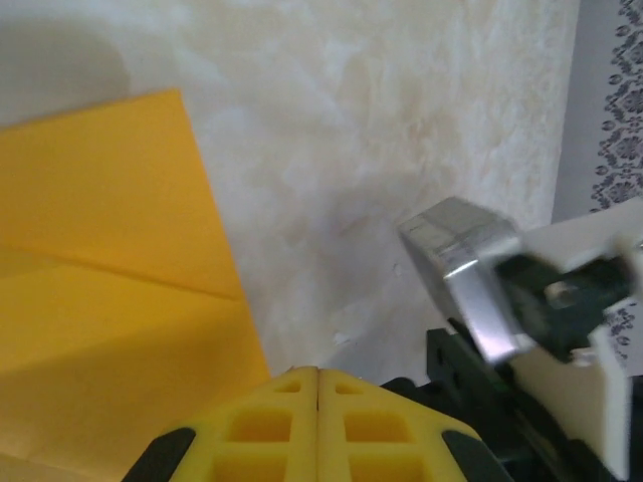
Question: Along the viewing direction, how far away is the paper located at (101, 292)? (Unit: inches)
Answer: About 3.3 inches.

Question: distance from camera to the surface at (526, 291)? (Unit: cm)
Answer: About 9.3 centimetres.

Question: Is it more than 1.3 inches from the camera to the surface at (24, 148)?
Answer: Yes.

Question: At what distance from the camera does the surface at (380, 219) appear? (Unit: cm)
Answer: About 17.5 centimetres.

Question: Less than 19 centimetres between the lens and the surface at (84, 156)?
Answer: Yes.

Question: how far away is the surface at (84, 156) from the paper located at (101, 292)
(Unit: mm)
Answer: About 28 millimetres.

